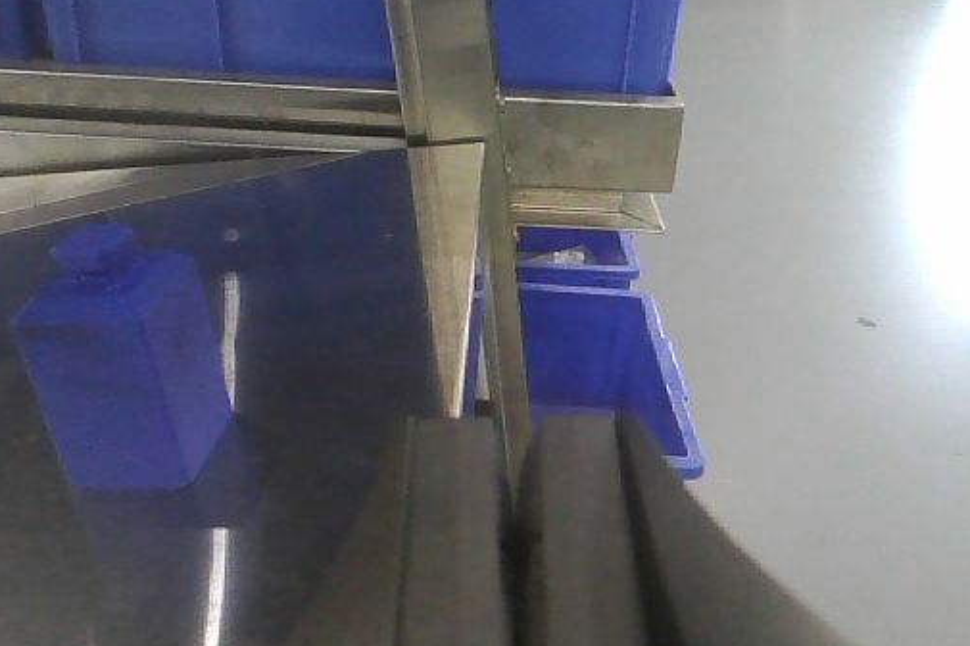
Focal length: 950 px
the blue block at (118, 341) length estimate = 3.6 in
